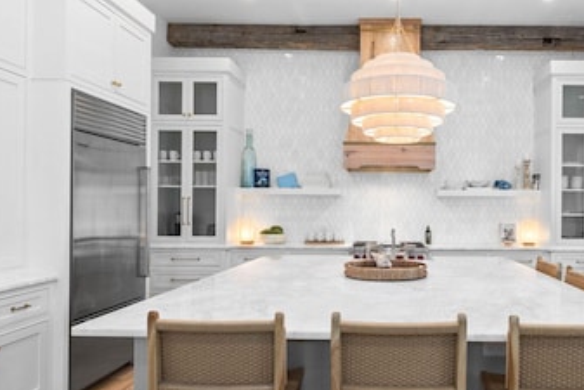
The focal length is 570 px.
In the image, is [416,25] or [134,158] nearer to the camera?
[134,158]

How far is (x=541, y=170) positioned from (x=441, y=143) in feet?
3.71

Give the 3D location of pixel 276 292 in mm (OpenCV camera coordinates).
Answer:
(-60, 444, 2607)

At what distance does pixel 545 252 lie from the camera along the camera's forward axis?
5400mm

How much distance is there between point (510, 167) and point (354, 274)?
371cm

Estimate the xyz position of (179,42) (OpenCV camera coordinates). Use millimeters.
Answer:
(-1155, -1623, 6434)

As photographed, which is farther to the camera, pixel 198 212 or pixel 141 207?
pixel 198 212

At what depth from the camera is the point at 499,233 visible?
235 inches

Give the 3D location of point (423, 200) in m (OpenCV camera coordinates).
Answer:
(1.47, 0.06, 6.14)

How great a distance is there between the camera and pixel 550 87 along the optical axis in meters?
5.47

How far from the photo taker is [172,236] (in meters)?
6.07

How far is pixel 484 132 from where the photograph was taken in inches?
239

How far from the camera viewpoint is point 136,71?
15.4ft

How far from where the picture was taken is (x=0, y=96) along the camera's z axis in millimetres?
3507

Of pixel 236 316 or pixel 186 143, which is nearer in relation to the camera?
pixel 236 316

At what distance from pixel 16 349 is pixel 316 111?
154 inches

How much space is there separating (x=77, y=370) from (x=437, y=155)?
13.3ft

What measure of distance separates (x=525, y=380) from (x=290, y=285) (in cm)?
142

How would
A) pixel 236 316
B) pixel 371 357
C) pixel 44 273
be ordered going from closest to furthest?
pixel 371 357
pixel 236 316
pixel 44 273

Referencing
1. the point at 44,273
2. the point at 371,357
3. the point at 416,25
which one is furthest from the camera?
the point at 416,25

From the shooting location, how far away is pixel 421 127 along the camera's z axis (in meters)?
3.02

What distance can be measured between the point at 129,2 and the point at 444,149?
340cm

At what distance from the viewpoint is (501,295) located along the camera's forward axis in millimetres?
2374
